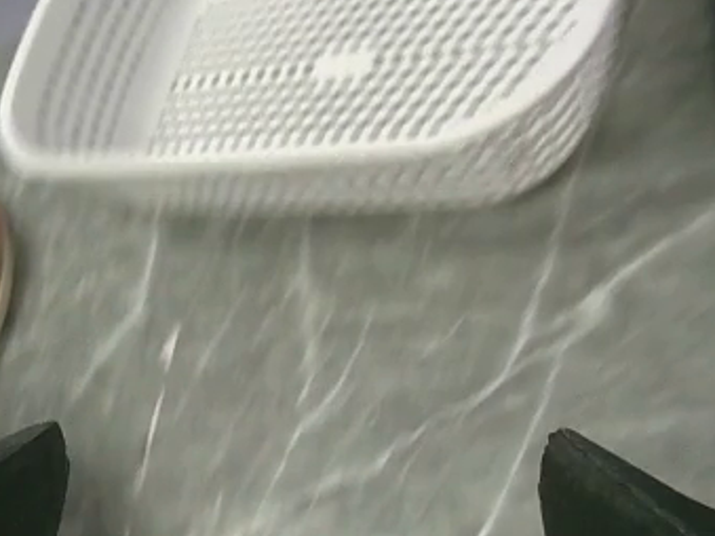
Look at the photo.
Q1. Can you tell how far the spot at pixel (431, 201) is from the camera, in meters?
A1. 0.414 meters

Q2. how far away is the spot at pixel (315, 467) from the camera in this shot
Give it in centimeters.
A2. 38.6 centimeters

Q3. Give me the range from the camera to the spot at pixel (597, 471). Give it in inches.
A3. 4.6 inches

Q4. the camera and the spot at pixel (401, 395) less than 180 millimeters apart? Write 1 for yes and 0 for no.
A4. 0

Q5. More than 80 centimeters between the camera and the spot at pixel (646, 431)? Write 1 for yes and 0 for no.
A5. 0

